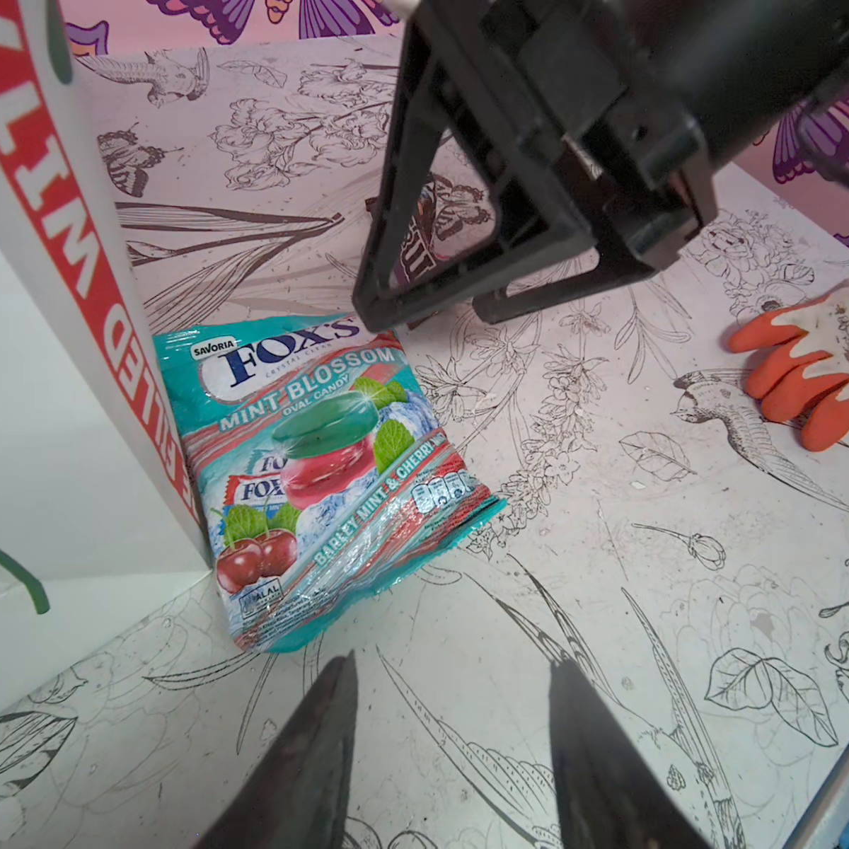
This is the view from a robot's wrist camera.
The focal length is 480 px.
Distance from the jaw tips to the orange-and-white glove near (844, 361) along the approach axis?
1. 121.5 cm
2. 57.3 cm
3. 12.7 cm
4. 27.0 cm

4

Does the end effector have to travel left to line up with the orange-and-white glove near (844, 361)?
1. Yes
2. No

2

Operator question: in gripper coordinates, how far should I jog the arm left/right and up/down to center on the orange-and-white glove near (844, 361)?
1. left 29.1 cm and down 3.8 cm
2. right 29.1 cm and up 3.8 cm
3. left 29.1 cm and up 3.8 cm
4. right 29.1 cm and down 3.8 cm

4

